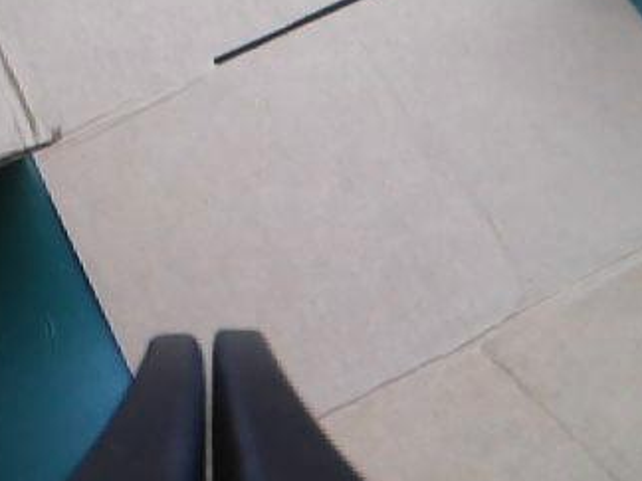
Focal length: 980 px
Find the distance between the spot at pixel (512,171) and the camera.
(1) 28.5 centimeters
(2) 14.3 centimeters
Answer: 1
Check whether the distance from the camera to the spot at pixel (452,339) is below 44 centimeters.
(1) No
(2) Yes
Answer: 2
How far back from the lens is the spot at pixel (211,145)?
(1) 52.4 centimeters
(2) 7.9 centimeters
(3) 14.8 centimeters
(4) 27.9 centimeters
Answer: 4
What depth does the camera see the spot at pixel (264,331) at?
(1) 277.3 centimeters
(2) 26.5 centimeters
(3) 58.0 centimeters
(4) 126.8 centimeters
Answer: 2
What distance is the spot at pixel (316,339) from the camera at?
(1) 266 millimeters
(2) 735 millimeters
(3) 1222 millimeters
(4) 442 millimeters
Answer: 1
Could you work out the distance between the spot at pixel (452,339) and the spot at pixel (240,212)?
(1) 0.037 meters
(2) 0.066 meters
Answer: 2
